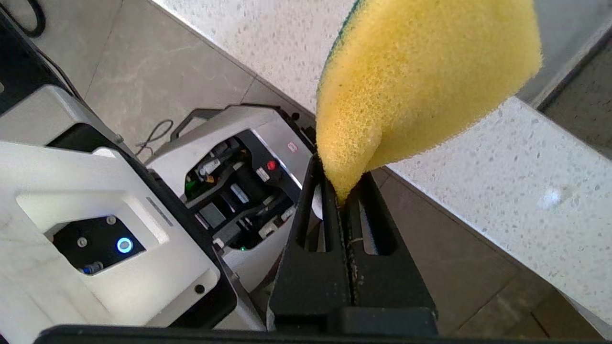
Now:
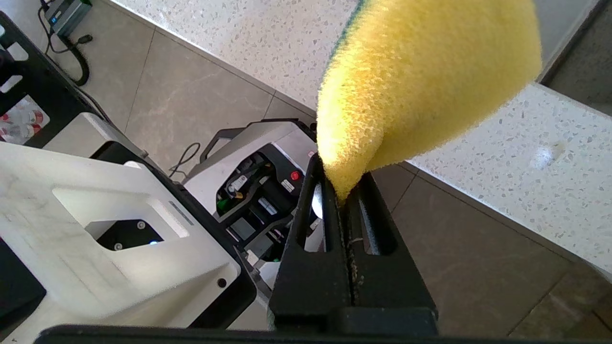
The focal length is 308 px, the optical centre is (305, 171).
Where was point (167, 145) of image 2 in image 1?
[133, 116]
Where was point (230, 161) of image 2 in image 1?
[204, 143]
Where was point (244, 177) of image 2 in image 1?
[217, 161]
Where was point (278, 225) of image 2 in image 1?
[249, 214]
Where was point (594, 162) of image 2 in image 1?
[597, 209]
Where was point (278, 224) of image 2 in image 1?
[250, 212]
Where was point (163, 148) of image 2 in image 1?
[128, 119]
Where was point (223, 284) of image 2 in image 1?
[200, 291]
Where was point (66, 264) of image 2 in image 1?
[38, 306]
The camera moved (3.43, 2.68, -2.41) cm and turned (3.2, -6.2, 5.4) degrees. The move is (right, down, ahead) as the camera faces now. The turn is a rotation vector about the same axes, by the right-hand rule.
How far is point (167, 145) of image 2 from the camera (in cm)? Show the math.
Same point in image 1: (133, 116)
Lens distortion: small
With the camera's turn undone = (133, 116) rotated by (-3.2, 6.2, -5.4) degrees = (172, 150)
Disparity in x = 172 - 167 = 5 px, too small to triangulate
Depth: about 154.1 cm
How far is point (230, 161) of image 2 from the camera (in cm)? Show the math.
Same point in image 1: (204, 143)
Lens distortion: small
With the camera's turn undone = (204, 143) rotated by (-3.2, 6.2, -5.4) degrees = (239, 169)
Disparity in x = 239 - 230 = 9 px, too small to triangulate
Depth: about 114.3 cm
